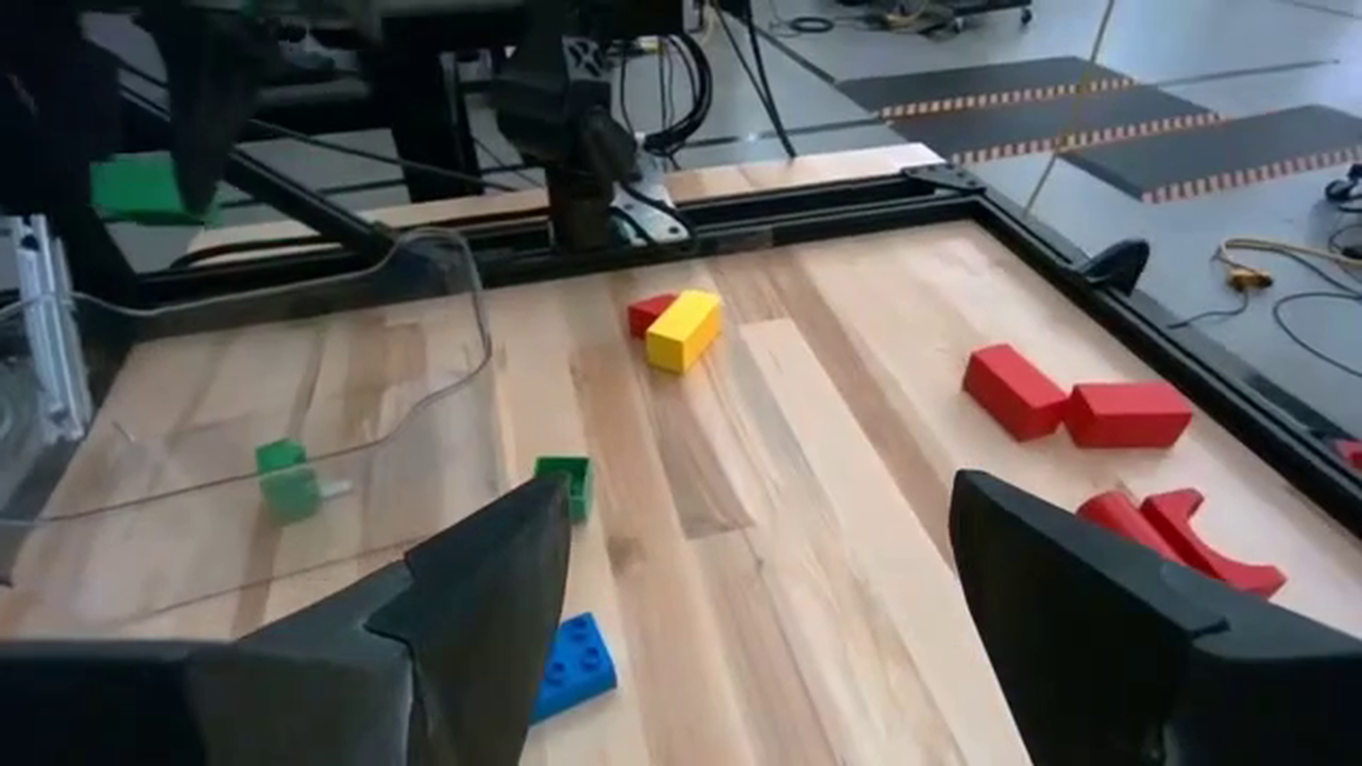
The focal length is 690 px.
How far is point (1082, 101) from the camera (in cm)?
346.9
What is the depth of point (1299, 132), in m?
3.08
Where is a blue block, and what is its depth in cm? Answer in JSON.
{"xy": [579, 673], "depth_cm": 30.8}
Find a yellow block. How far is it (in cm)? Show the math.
Pixel: (684, 330)
Opposite edges: (652, 365), (716, 296)
Size in the image = √((716 − 652)² + (365 − 296)²) = 94 px
Actual size ≈ 7.3 cm
Depth = focal length × actual size ÷ size in the image = 690 × 7.3 ÷ 94 = 53.6 cm
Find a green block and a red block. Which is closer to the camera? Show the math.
Green block: at (135, 190), depth ≈ 27.8 cm
Red block: at (1122, 413), depth ≈ 41.4 cm
Compare the depths: 27.8 < 41.4
Answer: green block
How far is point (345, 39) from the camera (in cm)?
30.9
